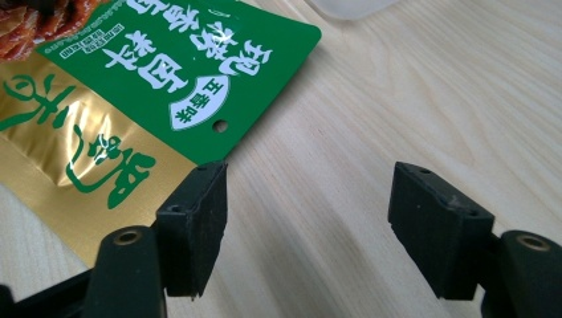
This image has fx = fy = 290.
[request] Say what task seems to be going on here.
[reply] Picking up a food packet
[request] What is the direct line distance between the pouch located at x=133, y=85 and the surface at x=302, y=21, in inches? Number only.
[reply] 4.5
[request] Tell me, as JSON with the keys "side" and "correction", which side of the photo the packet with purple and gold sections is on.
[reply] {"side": "left", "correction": "The packet's sections are green and gold, not purple and gold."}
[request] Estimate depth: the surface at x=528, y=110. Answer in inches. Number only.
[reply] 6.3
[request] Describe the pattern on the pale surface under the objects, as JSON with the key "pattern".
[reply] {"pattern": "light wood grain with fine streaks"}
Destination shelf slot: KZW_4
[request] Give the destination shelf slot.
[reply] KZW_4
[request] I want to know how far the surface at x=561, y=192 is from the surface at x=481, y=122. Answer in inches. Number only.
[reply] 1.9
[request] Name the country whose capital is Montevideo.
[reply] Montevideo is the capital of Uruguay.
